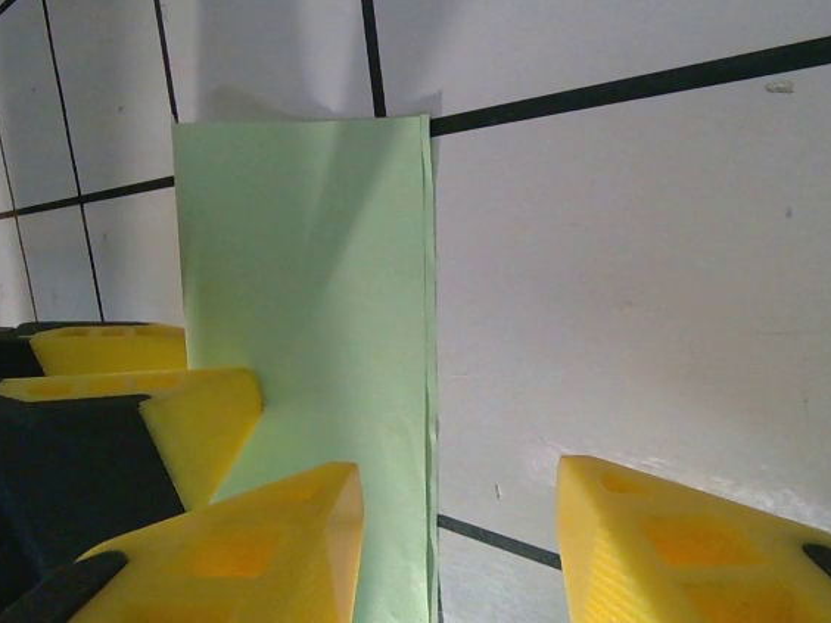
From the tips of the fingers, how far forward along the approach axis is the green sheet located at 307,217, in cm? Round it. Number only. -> 9
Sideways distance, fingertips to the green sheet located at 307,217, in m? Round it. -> left by 0.04
